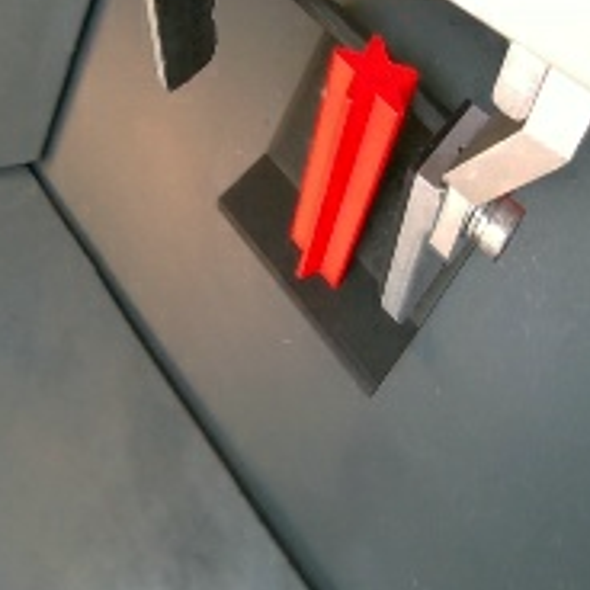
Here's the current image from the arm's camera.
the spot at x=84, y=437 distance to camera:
34.6 cm.
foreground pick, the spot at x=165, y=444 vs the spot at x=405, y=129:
The spot at x=405, y=129.
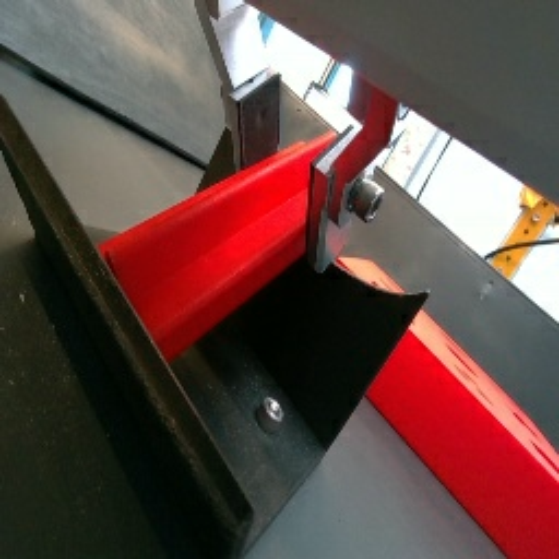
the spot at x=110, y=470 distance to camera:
8.8 cm.
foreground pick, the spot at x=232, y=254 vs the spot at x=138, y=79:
The spot at x=232, y=254.
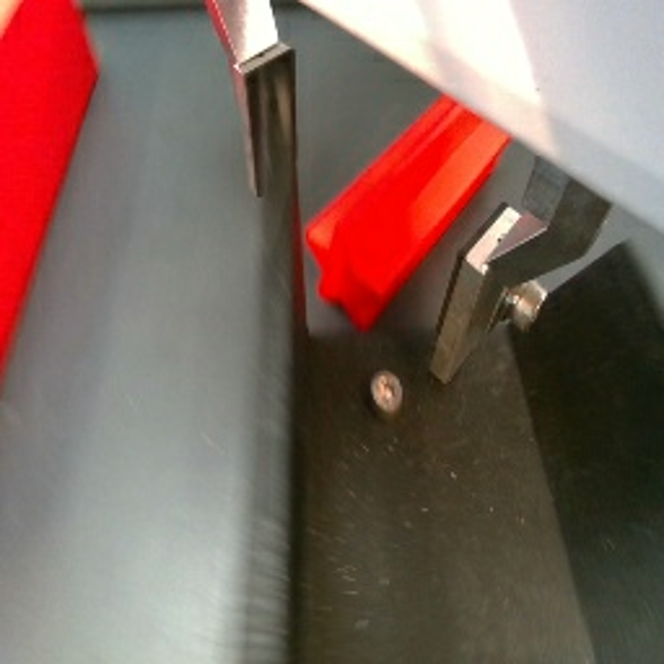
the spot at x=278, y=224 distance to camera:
8.7 cm.
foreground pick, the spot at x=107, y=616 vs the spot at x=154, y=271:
The spot at x=107, y=616.
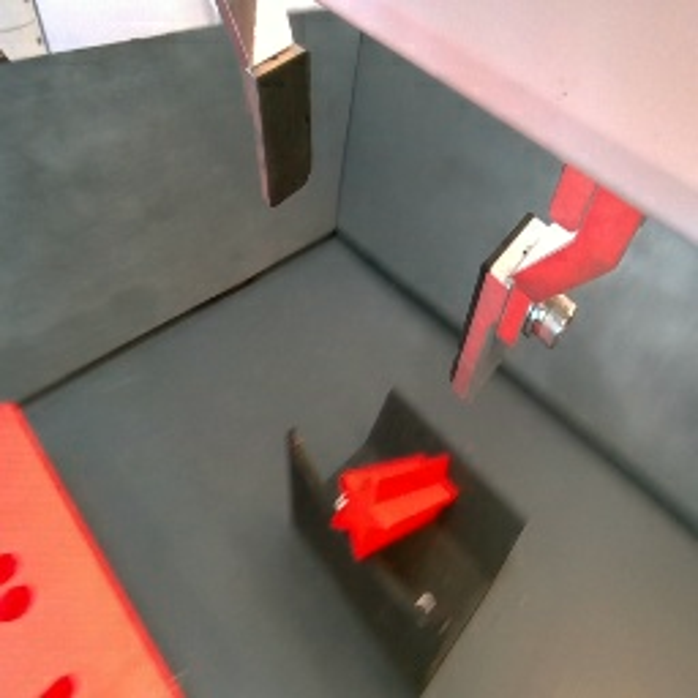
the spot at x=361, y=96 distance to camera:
54.2 cm.
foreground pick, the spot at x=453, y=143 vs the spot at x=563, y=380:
The spot at x=563, y=380.
